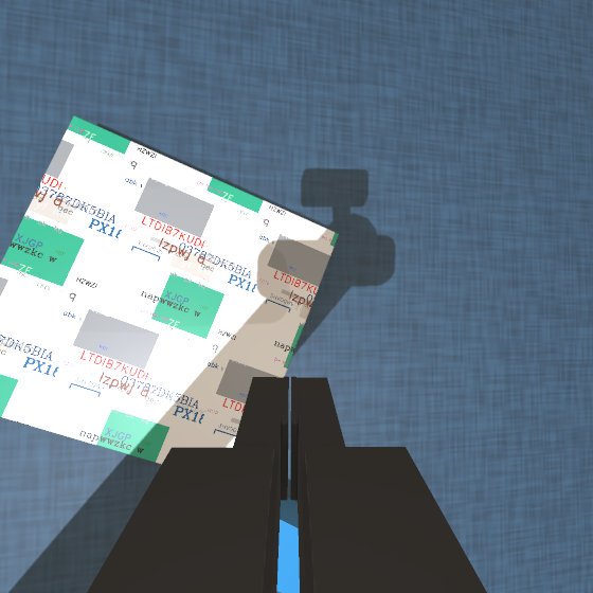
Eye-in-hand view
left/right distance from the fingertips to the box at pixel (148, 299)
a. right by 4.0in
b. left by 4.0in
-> b
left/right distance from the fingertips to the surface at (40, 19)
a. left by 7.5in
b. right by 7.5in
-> a
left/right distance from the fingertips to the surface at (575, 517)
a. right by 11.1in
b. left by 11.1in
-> a
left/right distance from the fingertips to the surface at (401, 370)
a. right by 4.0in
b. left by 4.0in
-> a
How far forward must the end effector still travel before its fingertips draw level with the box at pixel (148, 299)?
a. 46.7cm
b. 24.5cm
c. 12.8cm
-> c
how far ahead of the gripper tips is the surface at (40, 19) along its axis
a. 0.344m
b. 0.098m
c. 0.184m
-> c
